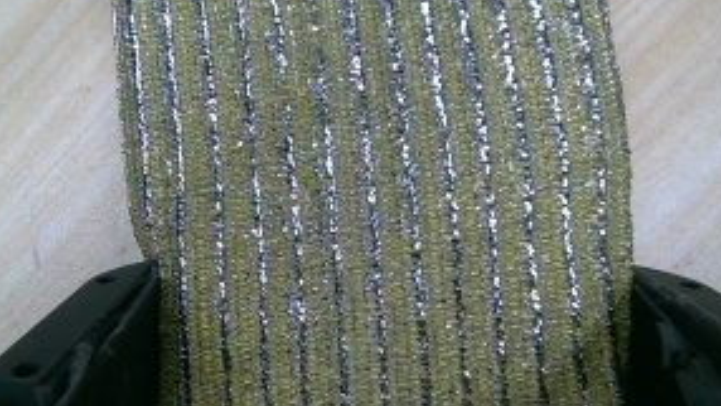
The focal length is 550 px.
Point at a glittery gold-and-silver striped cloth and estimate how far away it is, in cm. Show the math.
Location: (374, 117)
Endpoints: (158, 259), (629, 236)
Size in pixels = √((629 − 158)² + (259 − 236)²) = 472 px
True size ≈ 7.8 cm
Distance from the camera = focal length × true size / size in pixels = 550 × 7.8 / 472 = 9.1 cm
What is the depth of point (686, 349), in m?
0.075
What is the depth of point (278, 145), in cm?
9.1
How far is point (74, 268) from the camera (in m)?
0.110
